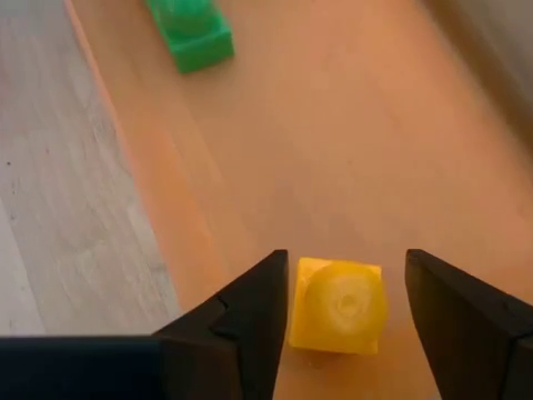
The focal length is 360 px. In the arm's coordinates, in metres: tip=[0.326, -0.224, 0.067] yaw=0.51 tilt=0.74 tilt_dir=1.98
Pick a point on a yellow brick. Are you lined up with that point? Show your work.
Yellow brick: pixel (338, 306)
Going straight down, the gripper lands at: (343, 267)
Gap right in the picture: about -0.002 m
Gap up in the picture: about -0.012 m
Picture right, in the arm's axes = (cos(yaw), sin(yaw)) = (cos(0.51), sin(0.51)) = (0.873, 0.488)
Picture up, in the arm's axes = (-sin(yaw), cos(yaw)) = (-0.488, 0.873)
Move = gap right * picture right + gap up * picture up = -0.002 * (0.873, 0.488) + (-0.012) * (-0.488, 0.873) = (0.004, -0.011) m
Target = tip + move = (0.326, -0.224) + (0.004, -0.011) = (0.330, -0.235) m
Length of the move = sqrt(0.004^2 + (-0.011)^2) = 0.012 m
Lined up (within 0.02 m)? 0.012 < 0.02, so yes
